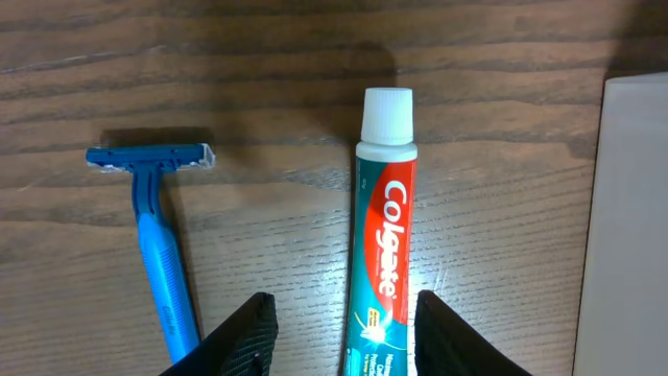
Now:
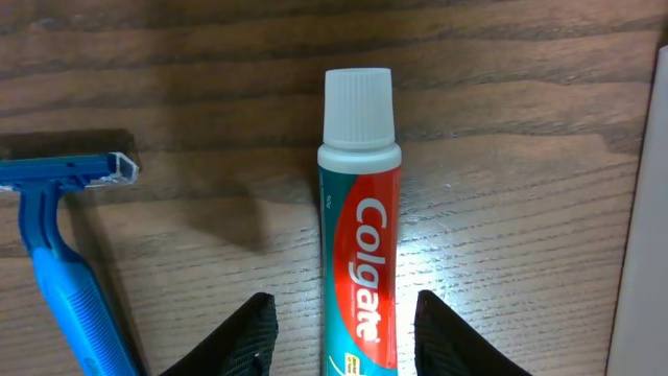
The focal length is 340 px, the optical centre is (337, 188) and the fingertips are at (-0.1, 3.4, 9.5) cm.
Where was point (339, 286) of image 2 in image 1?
[367, 250]
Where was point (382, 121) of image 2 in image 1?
[405, 126]
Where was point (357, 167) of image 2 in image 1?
[387, 157]
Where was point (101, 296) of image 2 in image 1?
[179, 257]
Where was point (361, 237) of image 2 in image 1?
[387, 210]
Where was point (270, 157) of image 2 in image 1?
[317, 151]
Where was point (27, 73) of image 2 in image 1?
[141, 84]
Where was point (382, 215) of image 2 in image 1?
[403, 194]
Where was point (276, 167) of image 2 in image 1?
[320, 160]
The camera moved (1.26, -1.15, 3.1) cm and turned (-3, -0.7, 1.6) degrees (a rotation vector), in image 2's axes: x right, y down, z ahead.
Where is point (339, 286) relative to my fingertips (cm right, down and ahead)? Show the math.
Same point in image 1: (367, 250)
Lens distortion: small
Without the rotation = (367, 250) rotated by (3, 0.7, -1.6) degrees = (372, 231)
Disparity in y = 231 - 286 = -55 px
Pixels from centre = 231 - 188 = 43 px
Depth = (focal length * move down - pixels from centre * move ahead) / disparity = (340 * (-1.15) - 43 * 3.1) / (-55) = (-391 - 133.3) / (-55) = -524.3 / (-55) = 9.5 cm
Right of the camera = (x - centre x) * depth / focal length = (339 - 337) * 9.5 / 340 = 0.1 cm
Down from the camera = (y - centre y) * depth / focal length = (286 - 188) * 9.5 / 340 = 2.7 cm
Offset = (right, down, depth) - fingertips = (0.1, 2.7, 9.5) - (-0.1, 3.4, 9.5) = (0.2, -0.7, 0.0) cm
If I closed now, would that point be between the fingertips? yes
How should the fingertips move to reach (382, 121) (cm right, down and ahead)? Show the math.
Same point in image 1: (405, 126)
Lens distortion: small
Without the rotation = (405, 126) rotated by (3, 0.7, -1.6) degrees = (408, 105)
Disparity in x = 408 - 382 = 26 px
Pixels from centre = 408 - 337 = 71 px
Depth = (focal length * move right - pixels from centre * move ahead) / disparity = (340 * 1.26 - 71 * 3.1) / 26 = (428.4 - 220.1) / 26 = 208.3 / 26 = 8.0 cm
Right of the camera = (x - centre x) * depth / focal length = (382 - 337) * 8.0 / 340 = 1.1 cm
Down from the camera = (y - centre y) * depth / focal length = (121 - 188) * 8.0 / 340 = -1.6 cm
Offset = (right, down, depth) - fingertips = (1.1, -1.6, 8.0) - (-0.1, 3.4, 9.5) = (1.2, -5.0, -1.5) cm
If I closed now, would that point be between the fingertips? no
